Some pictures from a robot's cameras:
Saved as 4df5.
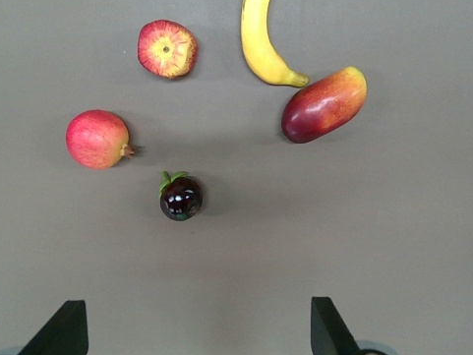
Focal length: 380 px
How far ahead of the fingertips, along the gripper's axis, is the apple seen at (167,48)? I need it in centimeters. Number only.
29.4
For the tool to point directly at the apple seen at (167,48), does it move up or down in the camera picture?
up
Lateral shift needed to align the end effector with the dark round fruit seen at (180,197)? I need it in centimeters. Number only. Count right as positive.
-5.0
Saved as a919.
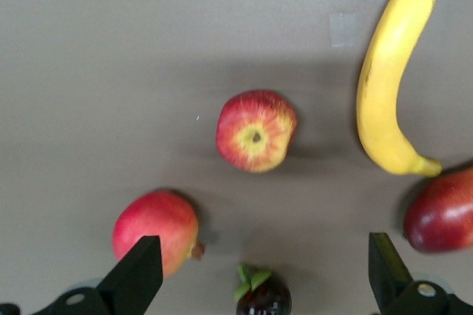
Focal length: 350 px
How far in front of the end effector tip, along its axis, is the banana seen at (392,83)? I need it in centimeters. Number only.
14.6
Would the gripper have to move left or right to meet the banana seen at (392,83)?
right
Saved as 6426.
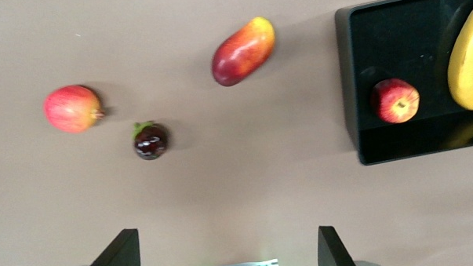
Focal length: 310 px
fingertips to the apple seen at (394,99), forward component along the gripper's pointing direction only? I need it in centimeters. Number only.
31.6
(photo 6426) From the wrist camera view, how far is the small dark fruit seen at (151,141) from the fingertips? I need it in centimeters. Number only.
38.4
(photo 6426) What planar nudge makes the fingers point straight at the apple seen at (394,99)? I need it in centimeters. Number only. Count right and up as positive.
[+23.6, +6.5]
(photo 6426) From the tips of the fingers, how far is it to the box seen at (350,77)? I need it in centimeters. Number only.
34.7
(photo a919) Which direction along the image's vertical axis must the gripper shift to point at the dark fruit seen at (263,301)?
down
